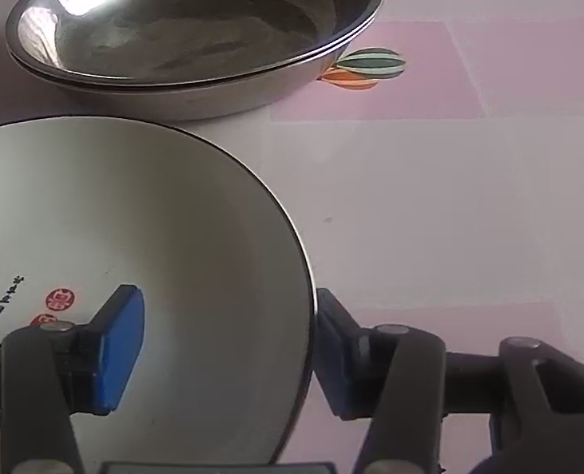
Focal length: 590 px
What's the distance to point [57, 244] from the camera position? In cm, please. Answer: Depth: 18.4cm.
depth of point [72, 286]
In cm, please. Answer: Estimated at 17.5cm.
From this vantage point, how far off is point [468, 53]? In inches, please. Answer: 11.8in from the camera.
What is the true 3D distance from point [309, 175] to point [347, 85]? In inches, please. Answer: Estimated: 2.7in.
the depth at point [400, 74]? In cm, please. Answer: Looks like 28.5cm.
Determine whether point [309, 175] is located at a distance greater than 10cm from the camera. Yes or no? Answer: yes
